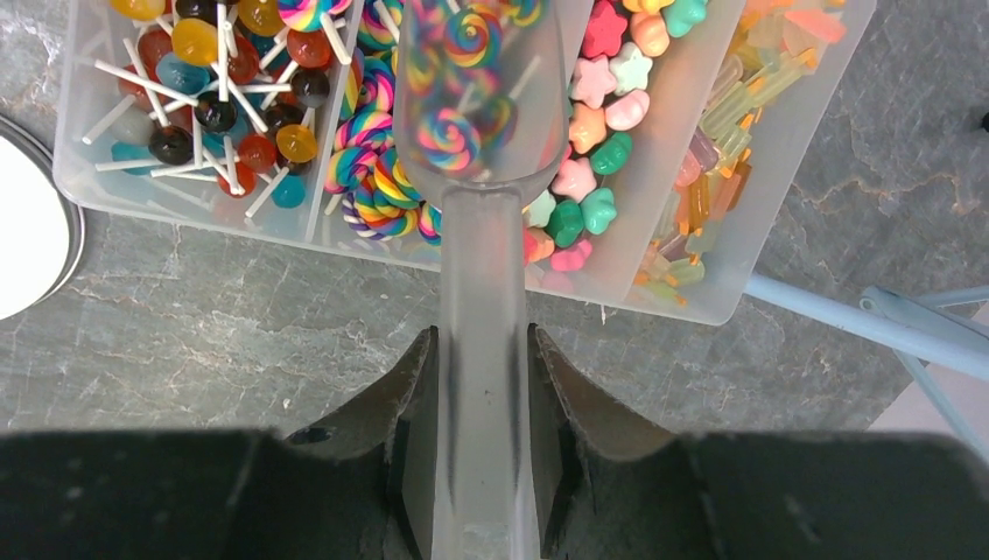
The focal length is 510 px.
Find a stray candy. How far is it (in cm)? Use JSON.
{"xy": [598, 210], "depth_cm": 25.1}
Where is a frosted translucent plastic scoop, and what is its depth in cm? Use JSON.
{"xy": [482, 82], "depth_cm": 14.7}
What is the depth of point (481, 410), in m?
0.130
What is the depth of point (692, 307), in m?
0.279
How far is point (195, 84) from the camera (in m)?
0.169
